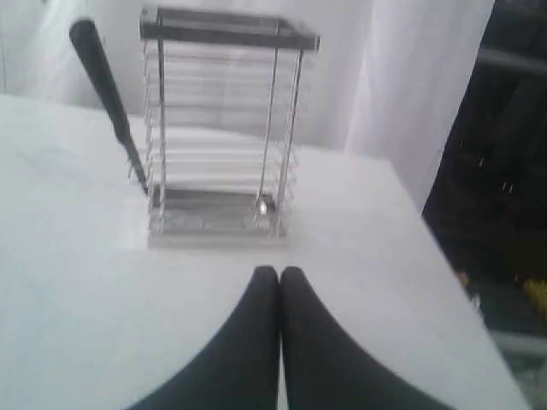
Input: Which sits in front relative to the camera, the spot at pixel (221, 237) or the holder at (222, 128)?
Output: the spot at pixel (221, 237)
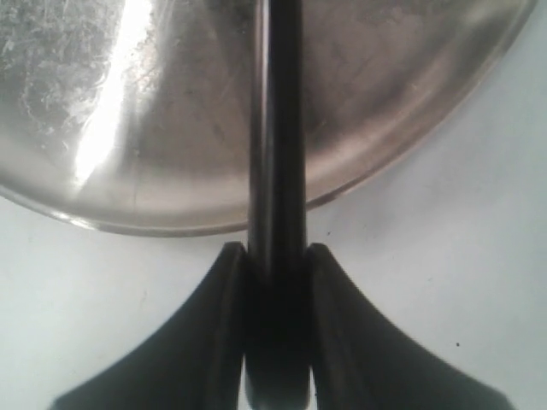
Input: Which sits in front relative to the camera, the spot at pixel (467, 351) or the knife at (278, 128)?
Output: the knife at (278, 128)
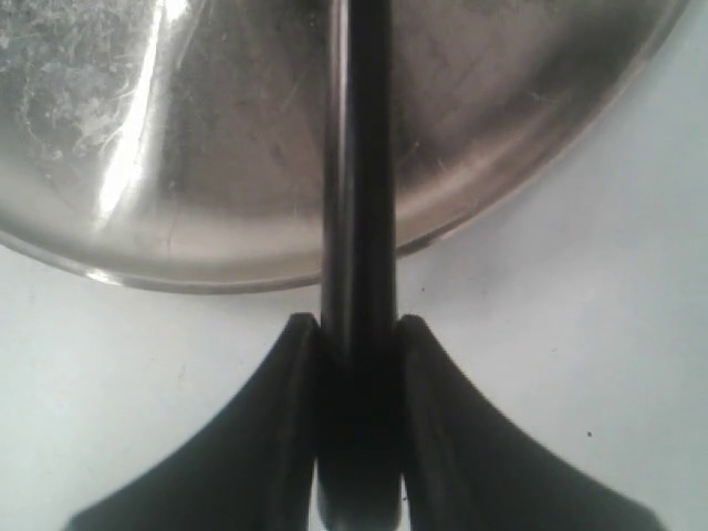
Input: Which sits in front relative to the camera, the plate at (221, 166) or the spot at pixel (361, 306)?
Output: the spot at pixel (361, 306)
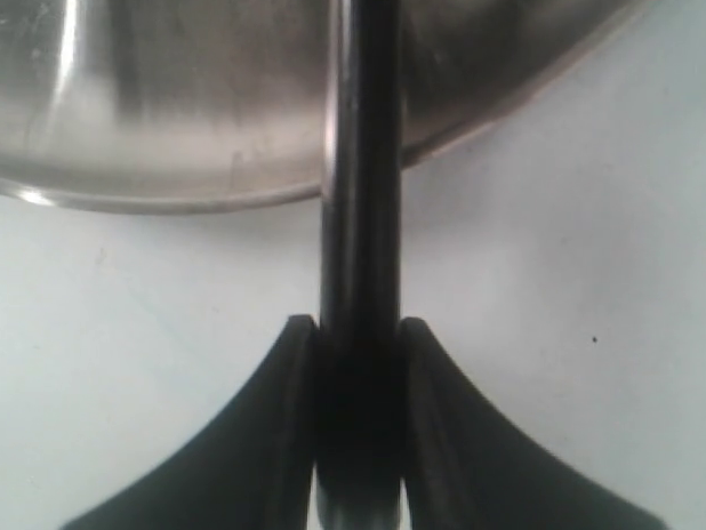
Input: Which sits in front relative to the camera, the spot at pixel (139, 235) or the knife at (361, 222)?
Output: the knife at (361, 222)
